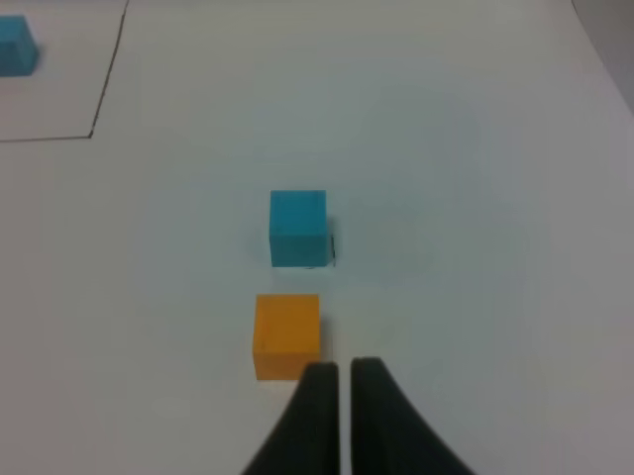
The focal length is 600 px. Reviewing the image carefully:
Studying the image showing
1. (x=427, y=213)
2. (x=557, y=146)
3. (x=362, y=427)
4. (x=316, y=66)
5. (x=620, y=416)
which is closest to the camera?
(x=362, y=427)

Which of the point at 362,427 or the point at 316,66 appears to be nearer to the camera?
the point at 362,427

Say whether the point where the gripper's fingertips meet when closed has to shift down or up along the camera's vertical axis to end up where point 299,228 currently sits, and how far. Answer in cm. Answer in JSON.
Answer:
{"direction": "up", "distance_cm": 3.7}

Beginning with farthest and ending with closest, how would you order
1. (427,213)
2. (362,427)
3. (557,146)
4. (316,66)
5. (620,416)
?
(316,66)
(557,146)
(427,213)
(620,416)
(362,427)

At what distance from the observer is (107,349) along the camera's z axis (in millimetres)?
399

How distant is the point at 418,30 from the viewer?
63.6cm

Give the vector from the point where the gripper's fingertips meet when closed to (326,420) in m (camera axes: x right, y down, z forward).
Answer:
(-0.001, -0.002, -0.028)

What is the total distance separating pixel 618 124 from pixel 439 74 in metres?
0.17

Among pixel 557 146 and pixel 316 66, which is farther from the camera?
pixel 316 66

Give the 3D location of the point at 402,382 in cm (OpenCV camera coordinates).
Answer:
(5.3, 9.2, 38.8)

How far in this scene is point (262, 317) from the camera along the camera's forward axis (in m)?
0.37

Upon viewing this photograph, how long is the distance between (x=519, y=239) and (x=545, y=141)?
0.12m

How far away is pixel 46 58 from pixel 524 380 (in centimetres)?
51.8

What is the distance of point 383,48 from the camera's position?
2.012 feet

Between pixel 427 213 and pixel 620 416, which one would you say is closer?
pixel 620 416

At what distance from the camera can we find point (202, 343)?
1.322ft

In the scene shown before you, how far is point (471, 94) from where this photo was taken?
570 millimetres

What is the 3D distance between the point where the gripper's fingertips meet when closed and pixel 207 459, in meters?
0.27

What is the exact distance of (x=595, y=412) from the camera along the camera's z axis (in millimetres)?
377

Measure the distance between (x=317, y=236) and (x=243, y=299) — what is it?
7.0 centimetres

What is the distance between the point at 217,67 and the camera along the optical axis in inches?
23.22

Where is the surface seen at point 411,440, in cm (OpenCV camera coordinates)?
(1.3, 2.9, 8.6)

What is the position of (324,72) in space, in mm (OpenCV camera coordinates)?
(5, -162, 589)

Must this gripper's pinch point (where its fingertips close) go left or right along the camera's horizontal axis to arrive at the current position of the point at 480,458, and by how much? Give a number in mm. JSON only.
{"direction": "right", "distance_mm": 93}

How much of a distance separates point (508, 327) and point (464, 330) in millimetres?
31

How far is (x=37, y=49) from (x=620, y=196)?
553 millimetres

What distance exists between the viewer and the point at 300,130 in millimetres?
536
